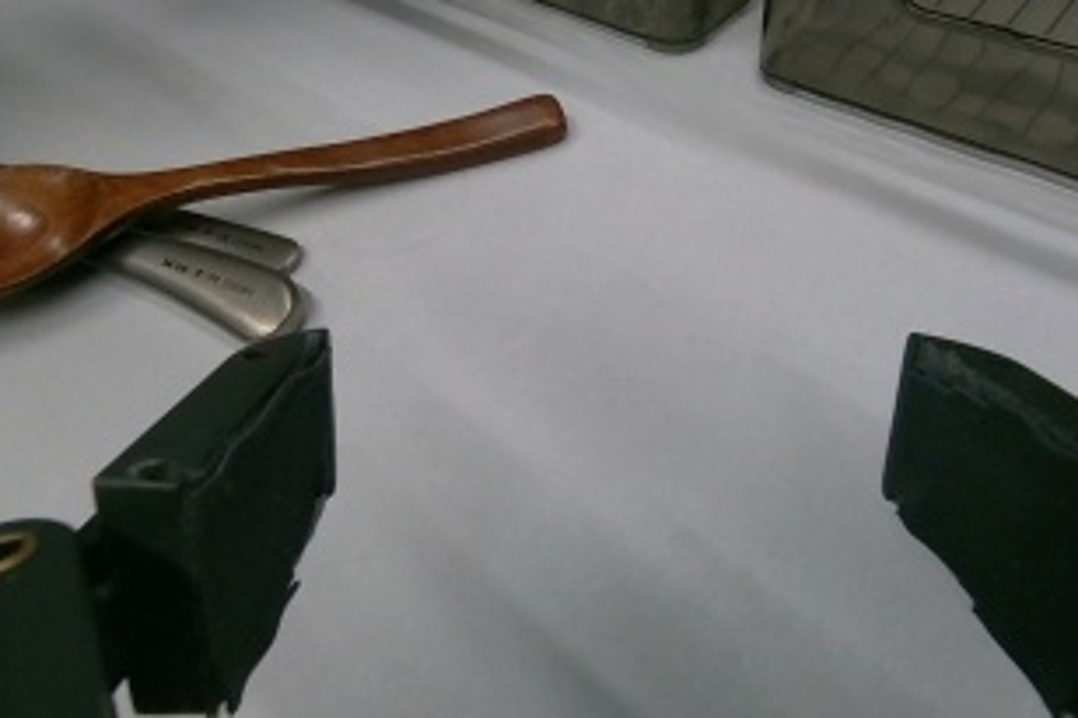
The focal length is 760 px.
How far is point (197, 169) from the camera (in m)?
0.19
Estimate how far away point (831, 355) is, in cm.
15.1
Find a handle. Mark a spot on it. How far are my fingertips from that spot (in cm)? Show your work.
Where the fingertips would meet: pixel (594, 373), depth ≈ 11.2 cm
Handle: pixel (512, 131), depth ≈ 20.1 cm
Forward = object depth − fingertip depth = 20.1 − 11.2 = 8.9 cm
Right of the fingertips ≈ -1.4 cm
Down from the fingertips ≈ -5.7 cm
Total distance = √(forward² + right² + down²) = √(8.9² + (-1.4)² + (-5.7)²) = 10.7 cm
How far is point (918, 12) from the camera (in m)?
0.17
